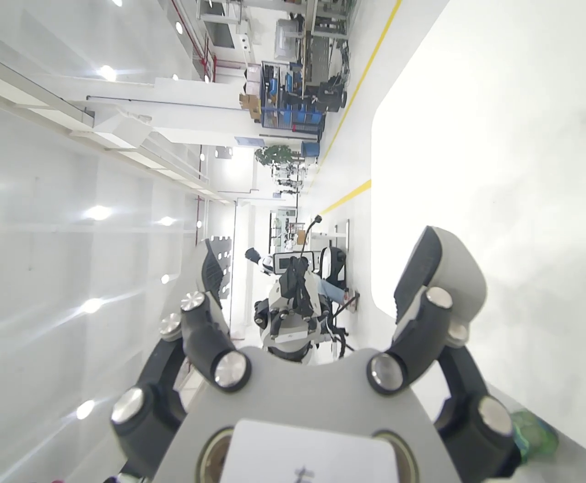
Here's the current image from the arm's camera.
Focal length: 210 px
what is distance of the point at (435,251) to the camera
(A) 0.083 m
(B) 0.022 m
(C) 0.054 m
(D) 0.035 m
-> A
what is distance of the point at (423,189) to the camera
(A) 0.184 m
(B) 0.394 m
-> B
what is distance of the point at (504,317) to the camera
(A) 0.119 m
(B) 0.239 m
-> B
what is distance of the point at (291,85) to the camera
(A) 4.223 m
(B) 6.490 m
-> A
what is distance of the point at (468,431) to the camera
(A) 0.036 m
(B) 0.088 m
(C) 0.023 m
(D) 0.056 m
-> D
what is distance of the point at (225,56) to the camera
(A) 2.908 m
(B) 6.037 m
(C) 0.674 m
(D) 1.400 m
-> B
